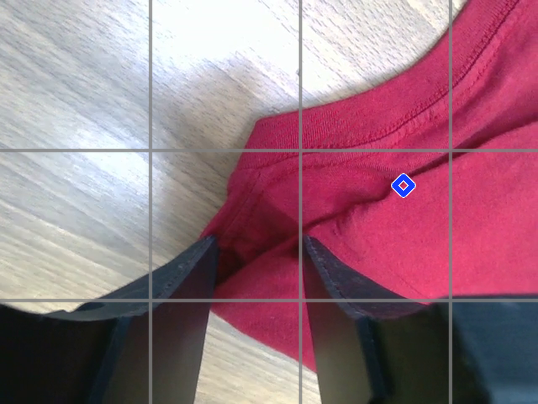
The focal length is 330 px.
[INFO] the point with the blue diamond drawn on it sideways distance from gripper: 6.6 centimeters right
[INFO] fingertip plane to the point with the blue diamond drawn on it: 2.0 centimeters
